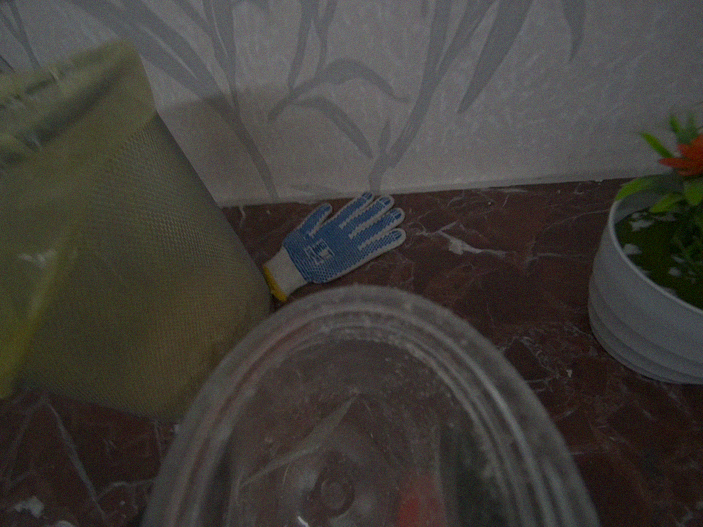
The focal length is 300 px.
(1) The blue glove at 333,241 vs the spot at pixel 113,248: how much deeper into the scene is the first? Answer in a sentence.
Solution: Measured from the camera, the blue glove at 333,241 sits behind the spot at pixel 113,248 by 24.8 cm.
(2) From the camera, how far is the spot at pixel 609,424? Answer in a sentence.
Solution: The distance between the lens and the spot at pixel 609,424 is 24.8 cm.
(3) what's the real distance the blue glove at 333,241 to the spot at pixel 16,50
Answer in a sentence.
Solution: The Euclidean distance from the blue glove at 333,241 to the spot at pixel 16,50 measures 59.8 cm.
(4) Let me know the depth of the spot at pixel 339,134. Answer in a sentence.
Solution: The camera's distance to the spot at pixel 339,134 comes out to 45.6 cm.
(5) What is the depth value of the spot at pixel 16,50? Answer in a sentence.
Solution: The spot at pixel 16,50 sits 45.4 cm from the camera.
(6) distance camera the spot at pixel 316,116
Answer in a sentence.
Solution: The spot at pixel 316,116 has a depth from the camera of 44.3 cm.
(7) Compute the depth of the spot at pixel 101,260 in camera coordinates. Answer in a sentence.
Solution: Looking through the camera, the spot at pixel 101,260 is about 18.5 cm away.
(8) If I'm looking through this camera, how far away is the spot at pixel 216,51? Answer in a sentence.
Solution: The camera is separated from the spot at pixel 216,51 by 40.1 cm.
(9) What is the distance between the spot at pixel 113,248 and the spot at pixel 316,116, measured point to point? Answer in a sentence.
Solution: The segment joining the spot at pixel 113,248 and the spot at pixel 316,116 has a length of 33.7 cm.
